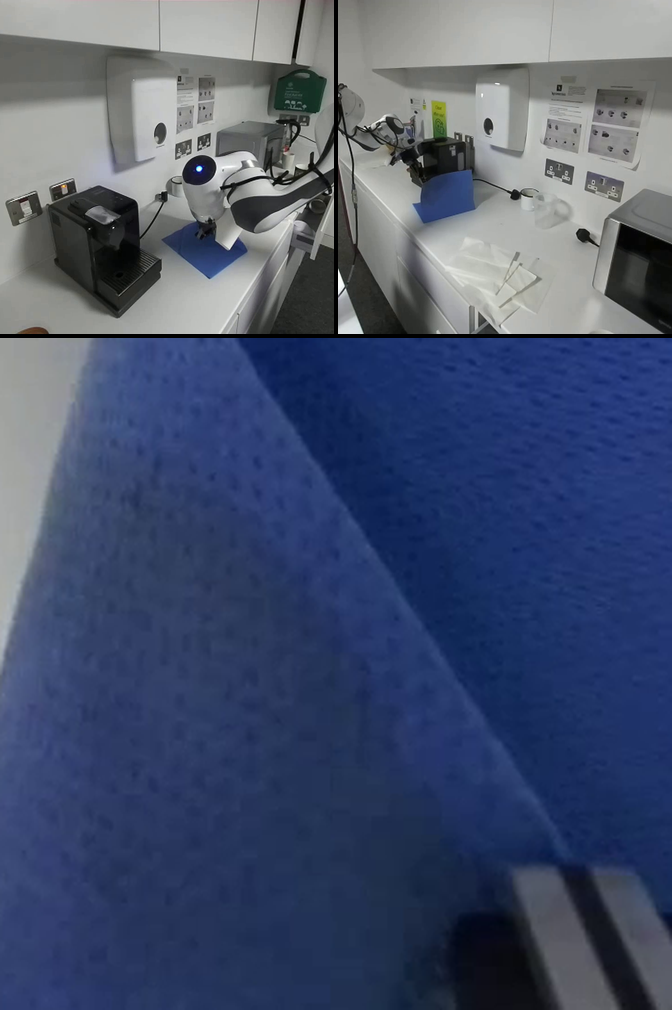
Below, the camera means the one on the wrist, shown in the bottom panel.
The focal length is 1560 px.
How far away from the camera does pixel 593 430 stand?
0.890ft

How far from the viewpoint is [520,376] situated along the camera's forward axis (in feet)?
0.898

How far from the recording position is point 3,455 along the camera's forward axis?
0.352 meters

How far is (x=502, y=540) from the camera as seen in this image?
29.1 cm

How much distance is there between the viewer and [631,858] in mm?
305

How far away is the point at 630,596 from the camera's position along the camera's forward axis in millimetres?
282

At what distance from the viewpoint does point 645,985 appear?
0.142m
